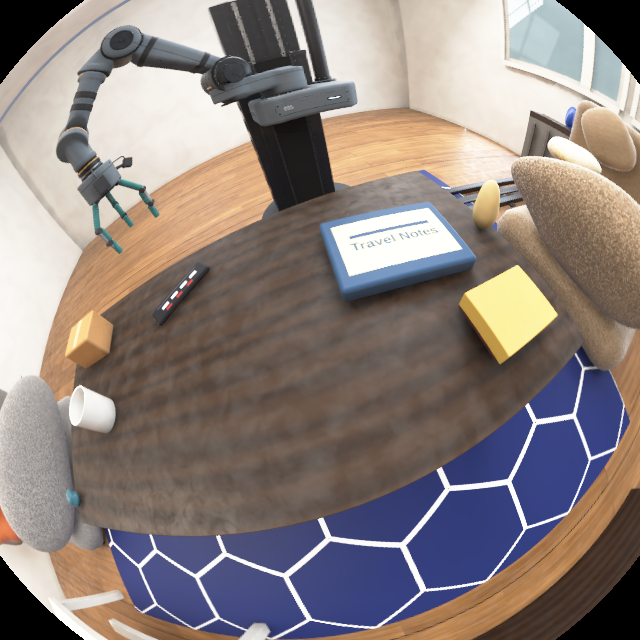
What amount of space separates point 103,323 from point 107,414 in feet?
0.866

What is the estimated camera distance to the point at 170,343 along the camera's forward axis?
1.410 feet

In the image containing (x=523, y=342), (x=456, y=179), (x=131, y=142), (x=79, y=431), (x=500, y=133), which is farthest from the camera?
(x=131, y=142)

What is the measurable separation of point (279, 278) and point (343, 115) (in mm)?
3558

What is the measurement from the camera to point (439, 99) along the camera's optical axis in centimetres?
194.6

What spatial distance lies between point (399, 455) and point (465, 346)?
18.9 cm

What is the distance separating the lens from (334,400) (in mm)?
321

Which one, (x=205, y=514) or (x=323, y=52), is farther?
(x=323, y=52)

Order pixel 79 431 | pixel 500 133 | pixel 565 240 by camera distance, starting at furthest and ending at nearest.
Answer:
1. pixel 500 133
2. pixel 565 240
3. pixel 79 431

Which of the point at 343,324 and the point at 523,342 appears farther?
the point at 343,324

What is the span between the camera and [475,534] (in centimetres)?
41.2

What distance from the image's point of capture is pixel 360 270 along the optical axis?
0.382m

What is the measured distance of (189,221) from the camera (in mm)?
1595

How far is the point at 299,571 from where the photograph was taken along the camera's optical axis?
17.91 inches

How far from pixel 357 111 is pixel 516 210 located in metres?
3.150

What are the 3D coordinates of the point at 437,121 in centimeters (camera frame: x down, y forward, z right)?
(-257.3, 207.9, 152.3)

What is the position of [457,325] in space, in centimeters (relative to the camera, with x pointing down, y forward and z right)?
(0.9, 33.9, 21.9)

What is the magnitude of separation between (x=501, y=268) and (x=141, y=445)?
2.572ft

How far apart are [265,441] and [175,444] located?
0.175 meters

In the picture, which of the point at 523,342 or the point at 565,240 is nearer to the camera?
the point at 523,342

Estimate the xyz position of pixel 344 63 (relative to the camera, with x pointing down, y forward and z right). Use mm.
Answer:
(-3448, 1869, 329)

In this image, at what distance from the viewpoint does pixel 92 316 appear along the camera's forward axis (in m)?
0.426

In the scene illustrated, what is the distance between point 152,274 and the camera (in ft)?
4.430
